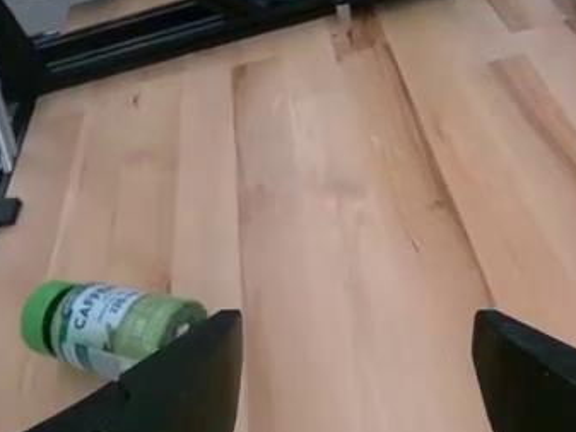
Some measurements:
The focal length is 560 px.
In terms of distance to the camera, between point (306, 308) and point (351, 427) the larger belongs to point (306, 308).
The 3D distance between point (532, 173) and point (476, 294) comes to 3.8 inches.
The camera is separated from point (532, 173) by 13.4 inches.
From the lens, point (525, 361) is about 3.3 inches away.
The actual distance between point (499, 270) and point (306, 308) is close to 4.3 inches.
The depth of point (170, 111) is 18.9 inches.
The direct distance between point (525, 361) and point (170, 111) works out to 17.1 inches.
